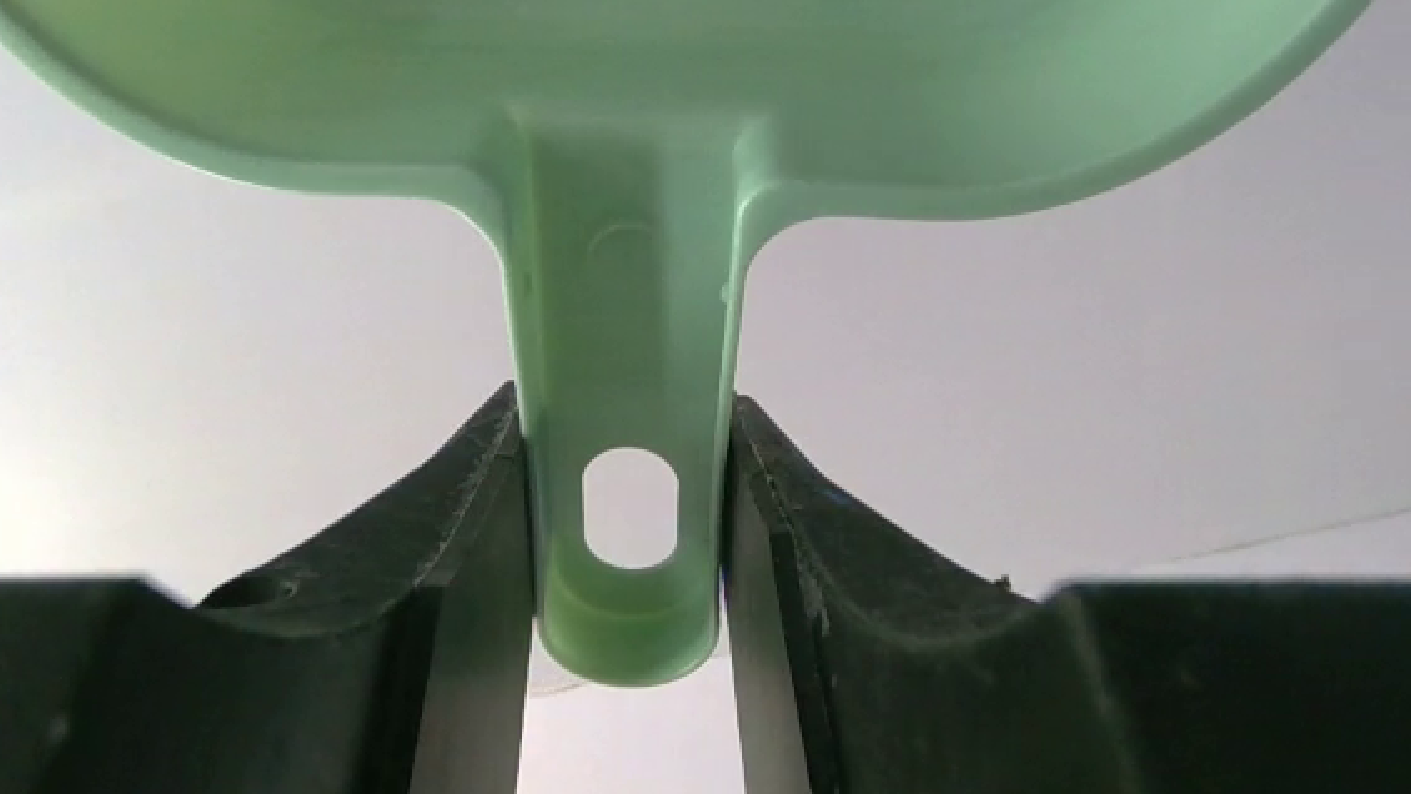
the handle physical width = 1.0 inches
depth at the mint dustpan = 4.9 inches
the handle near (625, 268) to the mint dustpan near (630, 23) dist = 1.3 inches
